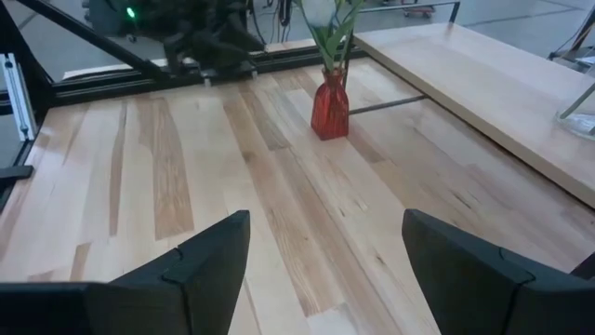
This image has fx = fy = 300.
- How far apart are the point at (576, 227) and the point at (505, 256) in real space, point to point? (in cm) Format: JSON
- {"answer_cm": 43}
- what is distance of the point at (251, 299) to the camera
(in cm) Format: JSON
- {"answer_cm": 30}
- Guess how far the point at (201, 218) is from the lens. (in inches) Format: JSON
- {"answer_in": 15}
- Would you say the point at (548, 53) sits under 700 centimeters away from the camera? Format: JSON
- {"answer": true}
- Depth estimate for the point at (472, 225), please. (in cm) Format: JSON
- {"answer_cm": 37}
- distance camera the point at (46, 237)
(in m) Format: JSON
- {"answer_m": 0.36}
